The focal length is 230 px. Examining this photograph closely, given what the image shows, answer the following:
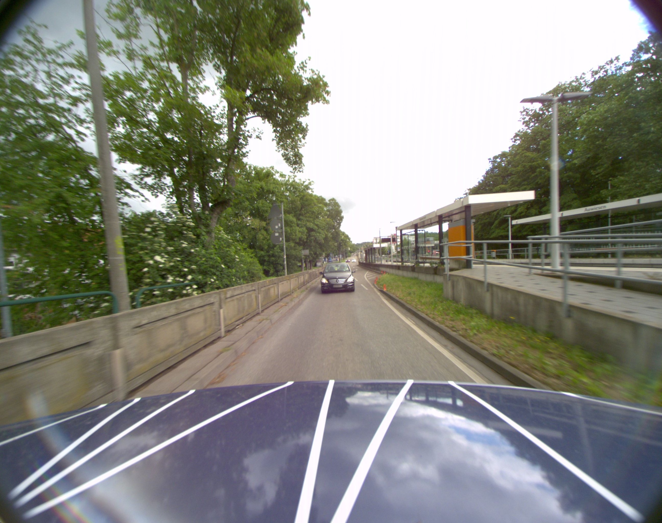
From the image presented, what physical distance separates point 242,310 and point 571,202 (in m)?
34.5

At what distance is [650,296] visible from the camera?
355cm

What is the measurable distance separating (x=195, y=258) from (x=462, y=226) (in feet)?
33.0

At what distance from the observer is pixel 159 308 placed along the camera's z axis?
23.1ft

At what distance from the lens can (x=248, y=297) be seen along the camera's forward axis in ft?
19.7

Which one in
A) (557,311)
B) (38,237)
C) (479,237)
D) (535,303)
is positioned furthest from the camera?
(479,237)

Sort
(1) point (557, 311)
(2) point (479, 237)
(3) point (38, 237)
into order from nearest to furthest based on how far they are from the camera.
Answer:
(1) point (557, 311) → (3) point (38, 237) → (2) point (479, 237)

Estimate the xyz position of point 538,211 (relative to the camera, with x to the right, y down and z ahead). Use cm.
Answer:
(2527, -651, 2854)

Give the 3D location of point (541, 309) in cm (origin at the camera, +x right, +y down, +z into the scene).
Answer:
(339, 74, 377)

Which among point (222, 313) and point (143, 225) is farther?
point (143, 225)

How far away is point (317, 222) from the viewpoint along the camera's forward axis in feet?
107

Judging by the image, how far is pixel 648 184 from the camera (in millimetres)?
18327

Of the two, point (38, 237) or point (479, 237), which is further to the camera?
point (479, 237)

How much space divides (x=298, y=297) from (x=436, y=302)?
5.74 m

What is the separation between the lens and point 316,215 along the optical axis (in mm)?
35079

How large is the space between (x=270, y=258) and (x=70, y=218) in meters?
16.8

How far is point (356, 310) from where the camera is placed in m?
8.33

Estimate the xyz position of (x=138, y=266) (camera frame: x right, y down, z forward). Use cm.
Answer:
(-640, 9, 768)

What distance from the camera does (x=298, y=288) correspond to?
1263cm

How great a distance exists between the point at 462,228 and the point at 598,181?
110 ft

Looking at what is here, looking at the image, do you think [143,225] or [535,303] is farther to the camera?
[143,225]

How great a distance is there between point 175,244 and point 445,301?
31.0 ft

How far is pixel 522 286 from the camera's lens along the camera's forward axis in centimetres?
540
